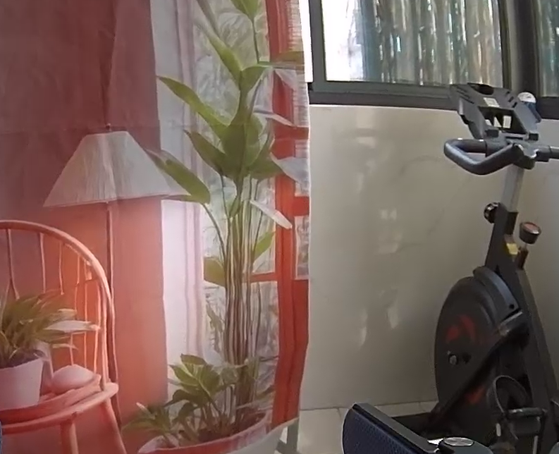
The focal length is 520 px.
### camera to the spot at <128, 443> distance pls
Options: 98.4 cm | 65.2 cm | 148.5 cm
98.4 cm

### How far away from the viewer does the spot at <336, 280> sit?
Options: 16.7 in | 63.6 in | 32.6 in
63.6 in

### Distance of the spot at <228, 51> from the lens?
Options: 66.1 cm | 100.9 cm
100.9 cm

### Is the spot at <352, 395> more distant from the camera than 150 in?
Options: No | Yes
No

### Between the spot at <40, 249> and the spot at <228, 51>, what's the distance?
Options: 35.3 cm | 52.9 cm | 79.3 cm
52.9 cm

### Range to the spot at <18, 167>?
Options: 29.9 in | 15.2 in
29.9 in

